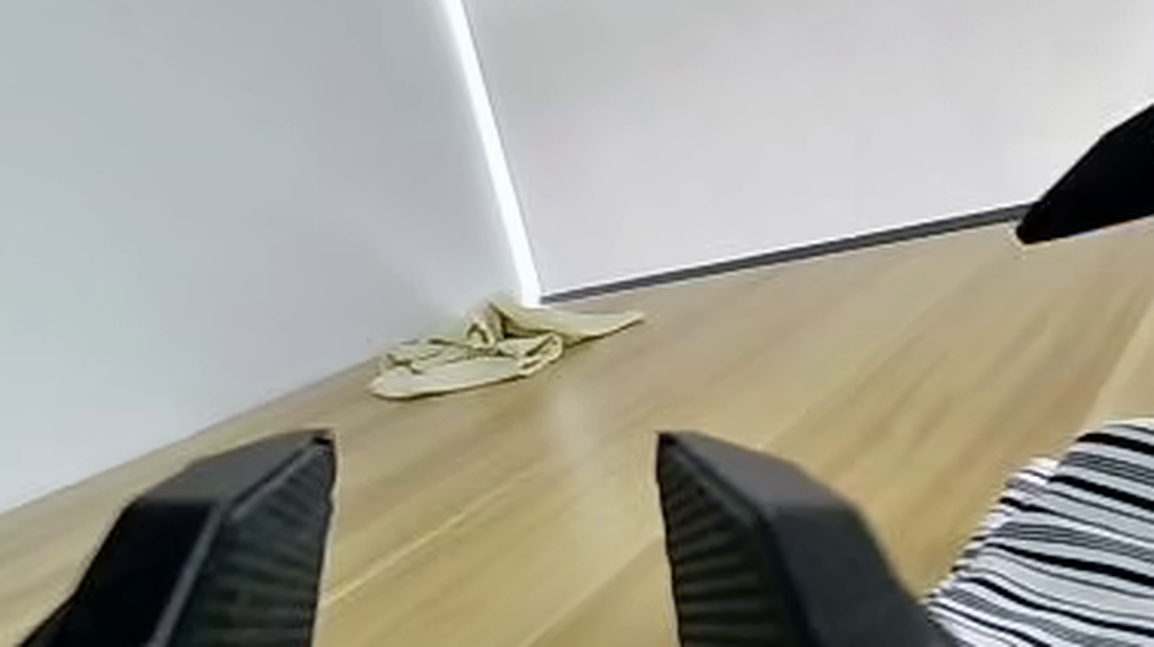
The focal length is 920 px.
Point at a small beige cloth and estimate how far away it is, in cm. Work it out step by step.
Position in the image: (508, 340)
Endpoints: (387, 364), (635, 311)
Span in the image = √((635 - 387)² + (364 - 311)²) = 254 px
True span ≈ 22.6 cm
Depth = focal length × true span / span in the image = 920 × 22.6 / 254 = 81.9 cm
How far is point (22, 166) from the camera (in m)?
0.72
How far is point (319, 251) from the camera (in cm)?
91.4
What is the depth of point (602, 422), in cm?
54.8
